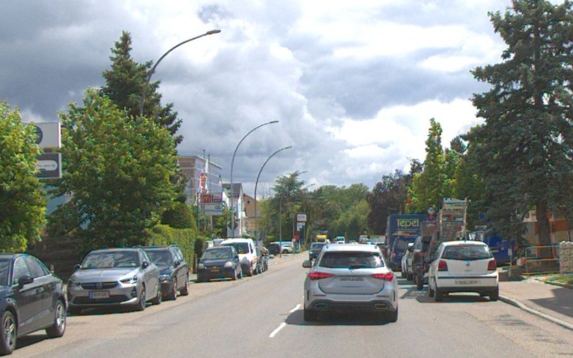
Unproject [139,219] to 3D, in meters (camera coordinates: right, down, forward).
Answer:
(-5.90, 1.59, 42.83)

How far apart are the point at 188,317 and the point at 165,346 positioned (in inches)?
265

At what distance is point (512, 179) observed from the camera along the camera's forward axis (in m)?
40.7

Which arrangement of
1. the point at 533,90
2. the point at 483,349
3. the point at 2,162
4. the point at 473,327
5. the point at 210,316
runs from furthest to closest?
the point at 533,90 > the point at 2,162 > the point at 210,316 > the point at 473,327 > the point at 483,349

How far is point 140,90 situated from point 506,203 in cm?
2286

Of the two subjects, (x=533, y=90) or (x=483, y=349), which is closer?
(x=483, y=349)

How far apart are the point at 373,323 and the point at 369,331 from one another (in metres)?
1.63

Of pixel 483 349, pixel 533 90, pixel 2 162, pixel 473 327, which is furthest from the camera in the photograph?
pixel 533 90

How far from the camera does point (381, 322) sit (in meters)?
20.4

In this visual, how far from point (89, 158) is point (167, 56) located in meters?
5.41

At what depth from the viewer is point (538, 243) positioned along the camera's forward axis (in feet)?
141

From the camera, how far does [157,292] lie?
26528mm

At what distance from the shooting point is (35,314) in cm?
1627

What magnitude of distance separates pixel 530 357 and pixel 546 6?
97.4 ft

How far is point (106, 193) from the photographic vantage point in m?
42.0

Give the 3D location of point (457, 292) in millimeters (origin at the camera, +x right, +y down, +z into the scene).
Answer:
(4348, 2745, 26372)

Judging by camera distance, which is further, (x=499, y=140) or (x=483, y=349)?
(x=499, y=140)

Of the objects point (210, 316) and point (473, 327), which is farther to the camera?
point (210, 316)

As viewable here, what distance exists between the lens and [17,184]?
25.7 metres

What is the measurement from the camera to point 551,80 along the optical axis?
43.0 metres

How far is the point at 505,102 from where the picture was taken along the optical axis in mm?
41570

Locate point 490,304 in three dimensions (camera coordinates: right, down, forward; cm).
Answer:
(500, 293, 2542)

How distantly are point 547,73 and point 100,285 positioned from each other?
903 inches
